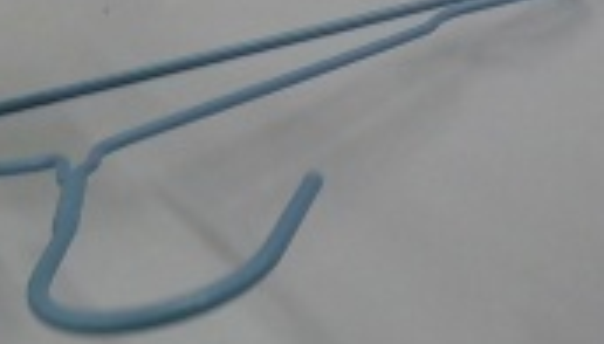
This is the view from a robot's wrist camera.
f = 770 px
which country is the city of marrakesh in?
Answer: morocco
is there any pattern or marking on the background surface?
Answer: it's mostly plain, with some soft shadows and faint crease-like lines.
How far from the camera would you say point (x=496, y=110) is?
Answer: about 10.6 inches
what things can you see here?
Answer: just a blue clothes hanger on a plain whitish-grey surface.
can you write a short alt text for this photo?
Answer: a close-up of a blue hanger lying on a pale surface, with its hook towards the bottom left.
